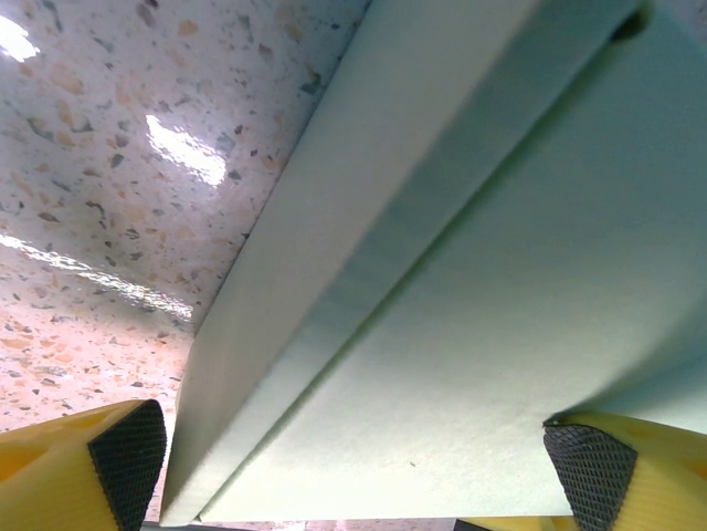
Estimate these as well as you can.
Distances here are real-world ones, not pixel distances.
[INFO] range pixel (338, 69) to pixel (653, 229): 0.048 meters
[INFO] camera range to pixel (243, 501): 0.086 meters
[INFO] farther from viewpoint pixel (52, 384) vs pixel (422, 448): Pixel (52, 384)
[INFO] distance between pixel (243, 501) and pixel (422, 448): 0.038 meters
